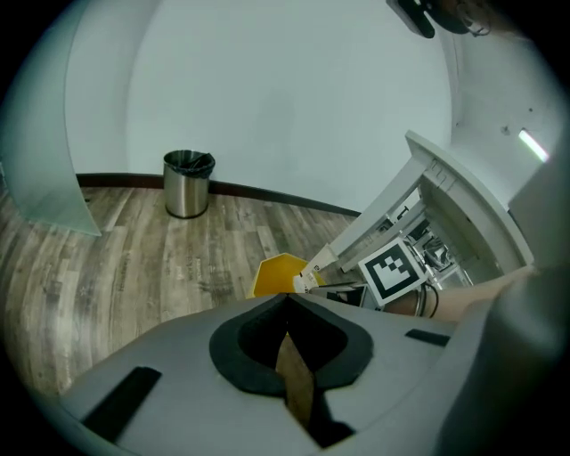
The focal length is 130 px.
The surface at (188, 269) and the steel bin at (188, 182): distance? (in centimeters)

Somewhere around 38.3 cm.

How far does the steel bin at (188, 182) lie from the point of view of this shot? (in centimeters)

I'd say 51.1 cm.

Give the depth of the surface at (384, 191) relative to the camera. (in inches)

Estimated at 12.3 in.

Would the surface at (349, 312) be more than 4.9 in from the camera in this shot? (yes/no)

no

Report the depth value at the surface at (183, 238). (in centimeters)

Maybe 55.7 cm.

